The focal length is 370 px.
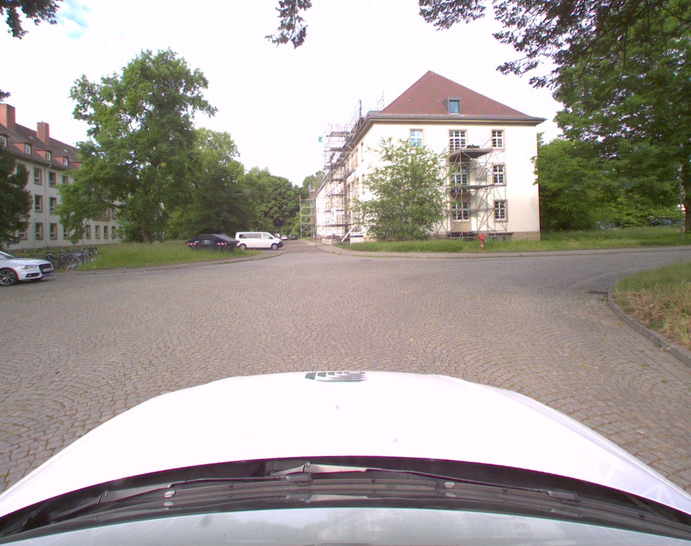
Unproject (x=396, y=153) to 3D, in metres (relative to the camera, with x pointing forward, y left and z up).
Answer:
(27.48, -3.85, 8.97)

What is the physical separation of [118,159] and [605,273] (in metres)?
39.4

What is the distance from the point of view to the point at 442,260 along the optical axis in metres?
19.1

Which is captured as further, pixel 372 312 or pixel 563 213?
pixel 563 213

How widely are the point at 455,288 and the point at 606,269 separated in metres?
7.51

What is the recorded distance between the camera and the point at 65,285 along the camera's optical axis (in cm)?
1321

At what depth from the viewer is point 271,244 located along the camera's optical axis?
130ft

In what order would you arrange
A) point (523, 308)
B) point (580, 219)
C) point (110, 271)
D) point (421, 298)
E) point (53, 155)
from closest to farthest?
point (523, 308)
point (421, 298)
point (110, 271)
point (580, 219)
point (53, 155)

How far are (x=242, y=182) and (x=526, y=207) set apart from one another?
45.3 meters

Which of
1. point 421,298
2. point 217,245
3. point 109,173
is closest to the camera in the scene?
point 421,298

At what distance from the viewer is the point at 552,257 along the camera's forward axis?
18.5m

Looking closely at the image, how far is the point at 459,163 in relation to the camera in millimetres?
32053

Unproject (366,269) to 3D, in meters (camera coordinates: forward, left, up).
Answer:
(15.56, -0.86, 0.20)

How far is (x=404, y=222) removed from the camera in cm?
3067

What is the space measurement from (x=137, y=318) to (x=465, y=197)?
33627 mm

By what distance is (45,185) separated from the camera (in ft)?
152

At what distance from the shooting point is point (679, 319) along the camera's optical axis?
5.46 metres

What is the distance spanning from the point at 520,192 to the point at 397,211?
51.9 ft

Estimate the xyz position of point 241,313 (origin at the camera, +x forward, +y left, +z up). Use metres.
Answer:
(7.36, 2.07, -0.77)

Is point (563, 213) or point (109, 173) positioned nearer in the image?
point (109, 173)

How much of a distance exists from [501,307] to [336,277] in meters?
6.01

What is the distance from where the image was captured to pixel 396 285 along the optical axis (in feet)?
35.0

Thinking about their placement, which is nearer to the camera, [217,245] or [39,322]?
[39,322]
